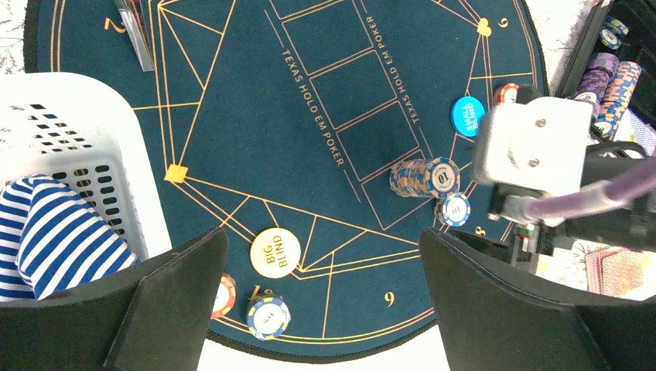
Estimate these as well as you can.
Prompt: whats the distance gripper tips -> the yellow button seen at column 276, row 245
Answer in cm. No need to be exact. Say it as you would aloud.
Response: twenty centimetres

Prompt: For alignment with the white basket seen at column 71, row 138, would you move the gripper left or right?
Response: left

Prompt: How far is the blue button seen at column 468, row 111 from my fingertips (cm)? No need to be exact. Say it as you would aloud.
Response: thirty-four centimetres

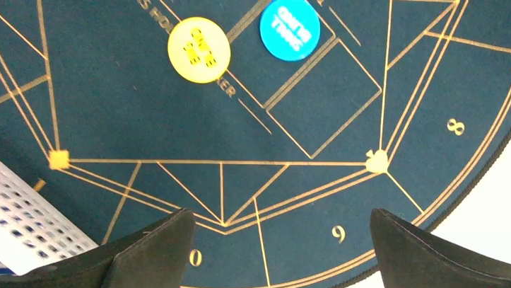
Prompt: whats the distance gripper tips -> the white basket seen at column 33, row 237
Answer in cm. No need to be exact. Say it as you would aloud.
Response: twenty-two centimetres

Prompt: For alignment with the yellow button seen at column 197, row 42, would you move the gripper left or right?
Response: left

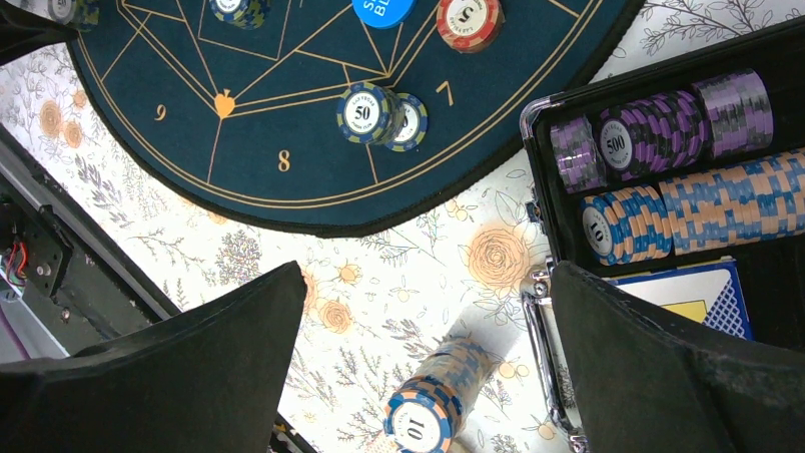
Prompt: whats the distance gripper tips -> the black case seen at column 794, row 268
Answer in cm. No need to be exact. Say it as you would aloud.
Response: nineteen centimetres

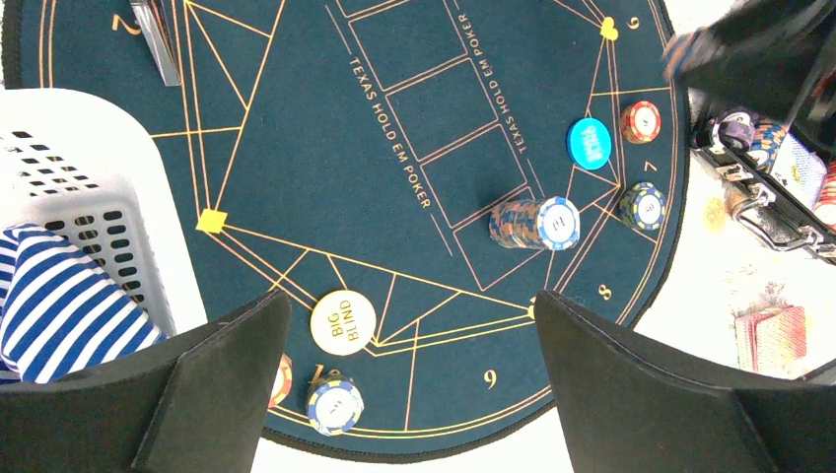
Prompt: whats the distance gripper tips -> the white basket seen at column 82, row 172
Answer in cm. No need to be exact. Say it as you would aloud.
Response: twenty-two centimetres

